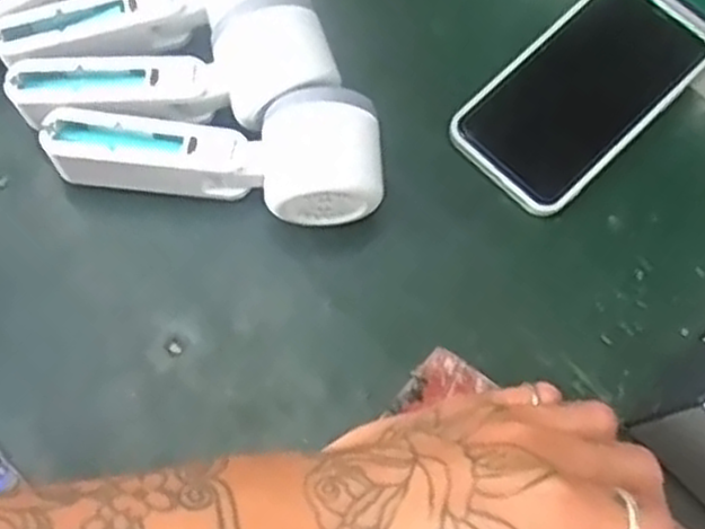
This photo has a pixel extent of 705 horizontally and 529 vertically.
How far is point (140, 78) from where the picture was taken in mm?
421

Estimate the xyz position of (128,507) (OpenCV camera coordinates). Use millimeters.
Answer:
(-83, 89, 308)

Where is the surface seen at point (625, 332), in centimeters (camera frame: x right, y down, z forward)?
(13.6, 3.4, 44.9)

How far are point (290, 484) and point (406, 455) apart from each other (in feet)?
0.147

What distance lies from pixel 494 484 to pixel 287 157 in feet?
0.614

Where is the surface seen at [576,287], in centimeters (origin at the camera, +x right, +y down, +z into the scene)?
(11.3, 1.1, 45.2)

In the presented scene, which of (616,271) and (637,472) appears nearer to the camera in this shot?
(637,472)

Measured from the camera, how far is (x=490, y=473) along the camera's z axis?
0.312 m

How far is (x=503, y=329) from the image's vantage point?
0.443m

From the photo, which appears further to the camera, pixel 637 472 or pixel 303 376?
pixel 303 376

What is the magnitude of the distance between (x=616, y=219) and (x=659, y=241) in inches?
0.97

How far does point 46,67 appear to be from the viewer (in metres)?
0.416

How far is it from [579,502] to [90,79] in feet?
0.970

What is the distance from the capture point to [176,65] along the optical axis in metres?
0.417

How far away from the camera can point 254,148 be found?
416 mm

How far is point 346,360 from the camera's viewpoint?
432mm

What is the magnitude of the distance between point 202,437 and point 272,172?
0.134 m

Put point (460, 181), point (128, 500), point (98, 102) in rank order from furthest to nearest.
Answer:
point (460, 181)
point (98, 102)
point (128, 500)

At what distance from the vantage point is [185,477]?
32.3 cm

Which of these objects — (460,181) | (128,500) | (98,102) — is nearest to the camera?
(128,500)

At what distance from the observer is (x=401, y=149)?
456 millimetres

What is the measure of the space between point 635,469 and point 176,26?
306 mm

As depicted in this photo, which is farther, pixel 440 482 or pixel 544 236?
pixel 544 236
